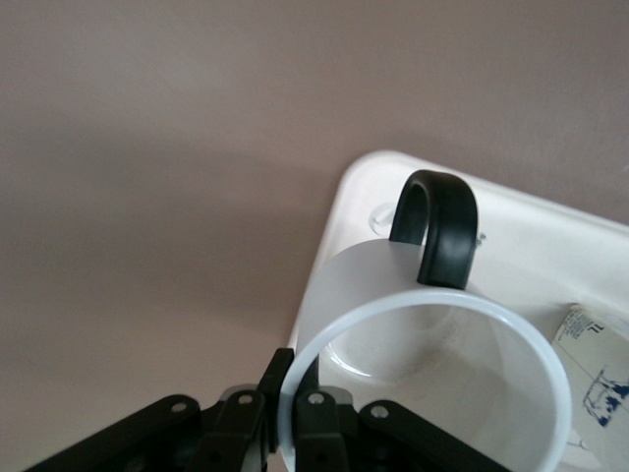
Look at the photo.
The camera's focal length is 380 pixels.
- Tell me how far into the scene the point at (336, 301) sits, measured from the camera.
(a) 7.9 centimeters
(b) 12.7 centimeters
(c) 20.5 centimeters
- (b) 12.7 centimeters
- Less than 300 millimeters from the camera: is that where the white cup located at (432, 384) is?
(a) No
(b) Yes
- (b) Yes
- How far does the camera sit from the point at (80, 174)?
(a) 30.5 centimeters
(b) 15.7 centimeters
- (a) 30.5 centimeters
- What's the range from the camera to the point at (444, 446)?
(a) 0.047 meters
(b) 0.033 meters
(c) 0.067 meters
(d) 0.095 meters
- (d) 0.095 meters
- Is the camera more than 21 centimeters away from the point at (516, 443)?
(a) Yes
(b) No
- (b) No
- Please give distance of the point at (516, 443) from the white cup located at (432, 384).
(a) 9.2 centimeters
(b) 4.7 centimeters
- (b) 4.7 centimeters
